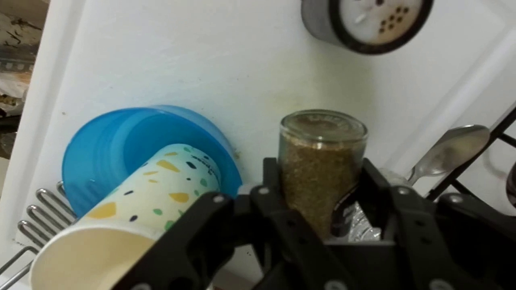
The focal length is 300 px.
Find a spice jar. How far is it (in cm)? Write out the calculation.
Pixel: (323, 135)
Opposite edges: (280, 167), (358, 179)
Span in pixels = sqrt((358 - 280)^2 + (179 - 167)^2) = 79 px
Real span ≈ 3.8 cm
Depth = focal length * real span / span in pixels = 300 * 3.8 / 79 = 14.4 cm
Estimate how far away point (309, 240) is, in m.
0.089
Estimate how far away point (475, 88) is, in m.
0.203
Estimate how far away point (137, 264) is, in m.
0.085
